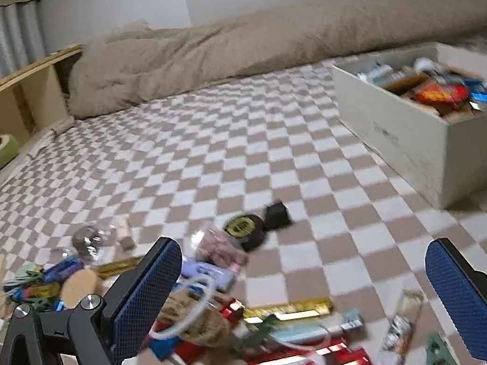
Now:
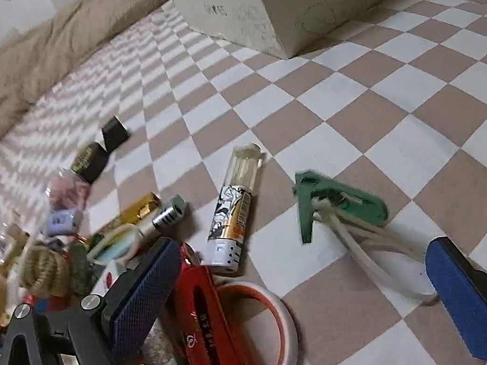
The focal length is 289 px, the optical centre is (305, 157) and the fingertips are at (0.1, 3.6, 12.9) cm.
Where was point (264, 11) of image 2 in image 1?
[441, 175]
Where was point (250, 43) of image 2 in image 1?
[409, 179]
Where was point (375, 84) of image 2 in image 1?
out of view
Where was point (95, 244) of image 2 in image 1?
[269, 321]
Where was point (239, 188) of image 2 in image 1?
[408, 321]
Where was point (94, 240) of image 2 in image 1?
[267, 318]
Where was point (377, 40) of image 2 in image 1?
out of view
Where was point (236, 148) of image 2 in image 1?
[406, 289]
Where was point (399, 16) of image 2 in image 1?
out of view
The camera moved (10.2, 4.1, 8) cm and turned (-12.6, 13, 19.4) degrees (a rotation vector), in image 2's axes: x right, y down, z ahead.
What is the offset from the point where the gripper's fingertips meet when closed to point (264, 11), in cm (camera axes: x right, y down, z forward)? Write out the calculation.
Same point in image 1: (441, 175)
Lens distortion: too large to triangulate
Depth by eye: about 22.7 cm
Right of the camera: about -3.5 cm
Down from the camera: about -12.7 cm
From the fingertips = (right, down, depth) - fingertips = (-3.5, -12.7, 22.7) - (0.1, 3.6, 12.9) = (-3.6, -16.3, 9.8) cm
Would closing now pinch that exact spot? no
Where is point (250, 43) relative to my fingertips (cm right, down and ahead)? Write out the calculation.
Same point in image 1: (409, 179)
Lens distortion: too large to triangulate
Depth by eye: about 29.5 cm
Right of the camera: about -6.0 cm
Down from the camera: about -12.6 cm
From the fingertips = (right, down, depth) - fingertips = (-6.0, -12.6, 29.5) - (0.1, 3.6, 12.9) = (-6.1, -16.2, 16.6) cm
Would closing now pinch that exact spot? no
